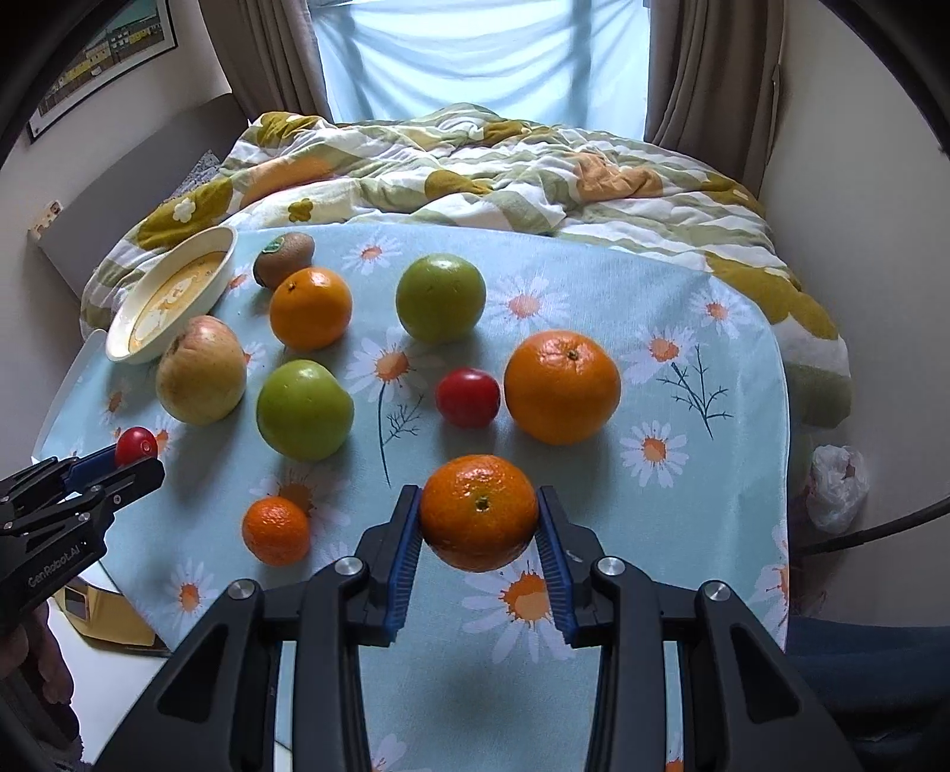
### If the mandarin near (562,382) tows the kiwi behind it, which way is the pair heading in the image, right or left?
Right

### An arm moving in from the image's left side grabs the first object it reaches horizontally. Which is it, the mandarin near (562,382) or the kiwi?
The kiwi

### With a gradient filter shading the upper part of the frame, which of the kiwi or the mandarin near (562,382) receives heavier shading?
The kiwi

